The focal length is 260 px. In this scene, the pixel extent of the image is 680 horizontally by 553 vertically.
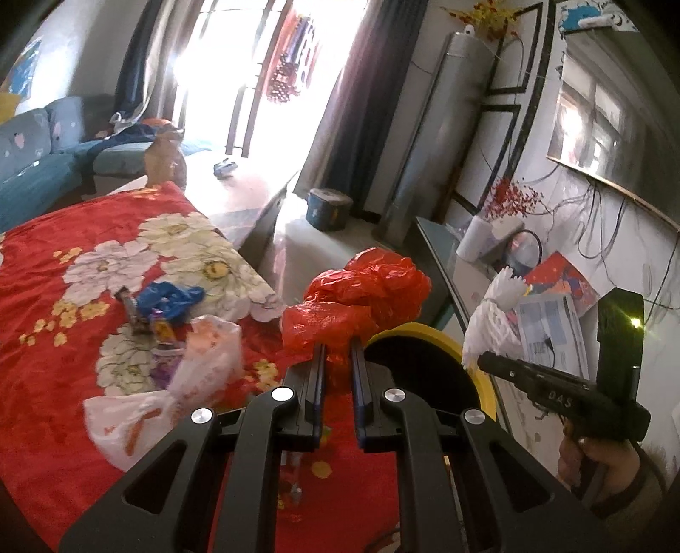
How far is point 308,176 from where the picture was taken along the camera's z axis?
6.513 feet

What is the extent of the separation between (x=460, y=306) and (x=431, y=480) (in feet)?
2.620

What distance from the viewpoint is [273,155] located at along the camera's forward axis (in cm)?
245.0

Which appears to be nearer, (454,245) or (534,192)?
(534,192)

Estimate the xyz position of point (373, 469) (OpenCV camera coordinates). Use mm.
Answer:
(31, 166, 183)

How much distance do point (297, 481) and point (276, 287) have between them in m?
1.146

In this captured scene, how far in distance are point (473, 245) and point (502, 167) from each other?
2.147 feet

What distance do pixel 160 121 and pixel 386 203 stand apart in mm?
2240

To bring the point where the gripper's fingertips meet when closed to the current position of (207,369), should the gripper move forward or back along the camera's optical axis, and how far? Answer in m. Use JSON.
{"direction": "forward", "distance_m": 0.046}

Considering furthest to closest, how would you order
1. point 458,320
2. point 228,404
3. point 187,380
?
point 458,320 > point 228,404 > point 187,380

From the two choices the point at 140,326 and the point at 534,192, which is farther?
the point at 534,192

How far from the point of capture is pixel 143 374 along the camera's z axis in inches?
7.39

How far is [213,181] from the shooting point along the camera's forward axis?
40.67 inches

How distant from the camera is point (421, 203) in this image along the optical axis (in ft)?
5.925

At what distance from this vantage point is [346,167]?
191.1 cm

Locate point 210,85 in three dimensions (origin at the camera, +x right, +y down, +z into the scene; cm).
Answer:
(-123.9, -188.1, 178.3)

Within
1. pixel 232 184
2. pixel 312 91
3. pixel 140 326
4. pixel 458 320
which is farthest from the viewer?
pixel 312 91

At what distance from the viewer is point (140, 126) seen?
145.2 cm

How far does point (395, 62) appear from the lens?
1.427 metres

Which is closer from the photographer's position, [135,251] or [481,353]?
[481,353]

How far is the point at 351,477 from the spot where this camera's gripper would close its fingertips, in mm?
139

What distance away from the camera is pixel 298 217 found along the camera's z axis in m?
1.968

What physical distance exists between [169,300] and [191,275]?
7.0cm

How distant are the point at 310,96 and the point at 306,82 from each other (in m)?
0.175

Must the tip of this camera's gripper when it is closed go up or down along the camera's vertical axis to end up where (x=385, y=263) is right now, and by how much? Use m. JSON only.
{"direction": "up", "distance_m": 0.046}

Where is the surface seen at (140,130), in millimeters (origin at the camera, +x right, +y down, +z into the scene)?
(-1637, -1232, 1422)

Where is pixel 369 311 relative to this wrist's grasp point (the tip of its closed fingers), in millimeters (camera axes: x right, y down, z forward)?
(16, -18, 4)
